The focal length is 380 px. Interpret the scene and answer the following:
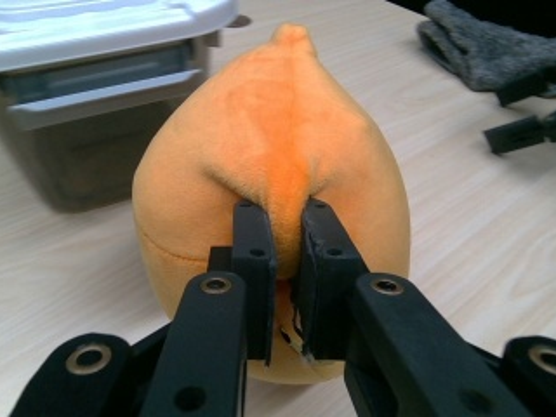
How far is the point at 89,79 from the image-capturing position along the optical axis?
0.18 m

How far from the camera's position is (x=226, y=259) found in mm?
89

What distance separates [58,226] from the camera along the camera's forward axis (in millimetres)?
253

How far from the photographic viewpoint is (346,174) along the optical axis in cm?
10.8

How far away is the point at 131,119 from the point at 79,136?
0.104 ft

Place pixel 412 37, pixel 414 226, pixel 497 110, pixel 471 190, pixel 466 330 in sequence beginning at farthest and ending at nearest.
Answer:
pixel 412 37 > pixel 497 110 > pixel 471 190 > pixel 414 226 > pixel 466 330

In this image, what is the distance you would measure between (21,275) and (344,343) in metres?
0.23

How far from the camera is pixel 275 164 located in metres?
0.10

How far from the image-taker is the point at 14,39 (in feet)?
0.51

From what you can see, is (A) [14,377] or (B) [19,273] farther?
(B) [19,273]

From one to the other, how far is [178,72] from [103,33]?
0.04 m

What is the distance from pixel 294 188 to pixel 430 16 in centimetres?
45.5

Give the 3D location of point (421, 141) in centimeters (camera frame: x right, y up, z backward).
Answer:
(13.0, 6.1, -35.6)

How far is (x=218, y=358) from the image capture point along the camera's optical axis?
2.11 inches

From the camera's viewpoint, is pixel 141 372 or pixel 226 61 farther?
pixel 226 61

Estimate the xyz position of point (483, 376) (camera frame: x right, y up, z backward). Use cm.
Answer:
(2.7, -2.2, -5.3)

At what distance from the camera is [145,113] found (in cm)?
22.3
